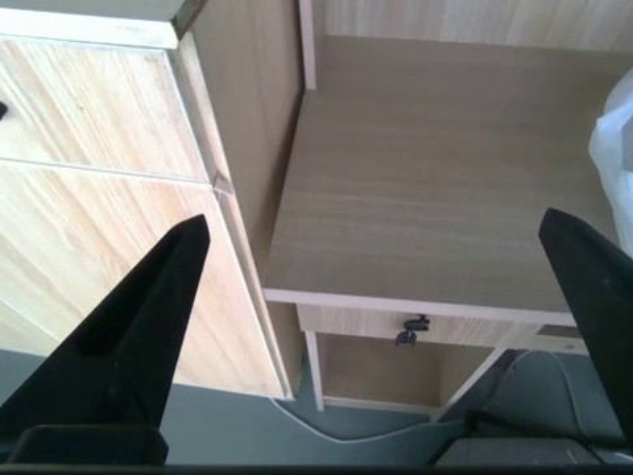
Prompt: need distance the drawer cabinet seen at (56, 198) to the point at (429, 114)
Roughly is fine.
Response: About 47 centimetres, straight-line.

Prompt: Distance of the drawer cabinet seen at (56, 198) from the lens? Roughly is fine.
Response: Around 46 centimetres.

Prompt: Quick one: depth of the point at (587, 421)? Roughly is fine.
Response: Close to 103 centimetres.

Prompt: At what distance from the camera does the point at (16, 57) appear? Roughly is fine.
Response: Estimated at 32 centimetres.

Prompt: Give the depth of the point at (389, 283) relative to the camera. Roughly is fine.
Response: The depth is 46 centimetres.

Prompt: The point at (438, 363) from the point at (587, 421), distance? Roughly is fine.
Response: I'd say 40 centimetres.

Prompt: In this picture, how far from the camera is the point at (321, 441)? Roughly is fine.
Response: Its depth is about 103 centimetres.

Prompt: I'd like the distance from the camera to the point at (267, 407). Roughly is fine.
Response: The camera is 108 centimetres from the point at (267, 407).

